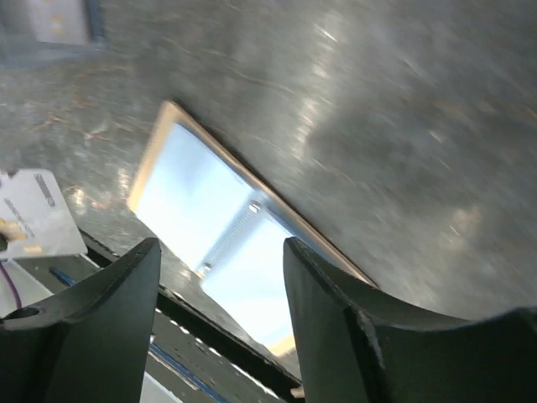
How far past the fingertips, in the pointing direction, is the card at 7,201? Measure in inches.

0.4 inches along the approach axis.

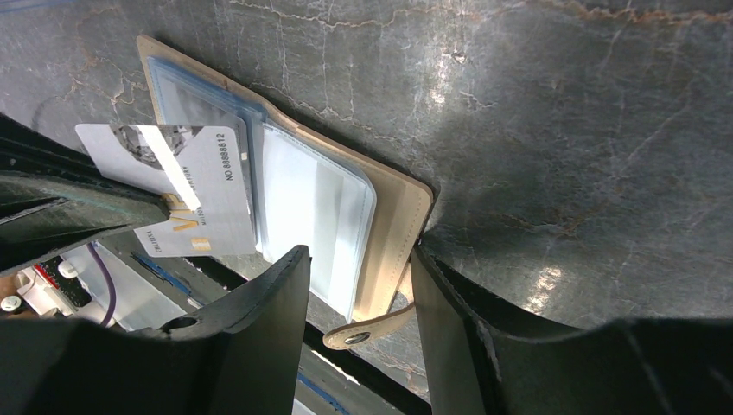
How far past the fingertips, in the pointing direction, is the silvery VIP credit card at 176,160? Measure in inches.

1.1 inches along the approach axis.

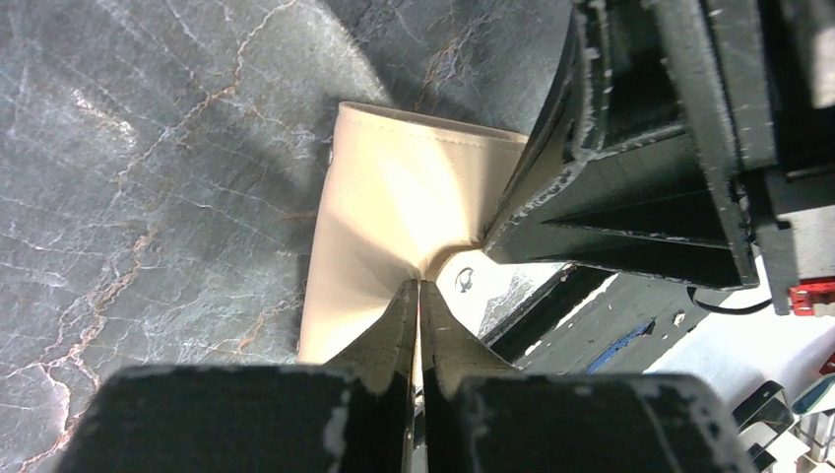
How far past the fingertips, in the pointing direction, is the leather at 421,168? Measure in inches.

0.8 inches along the approach axis.

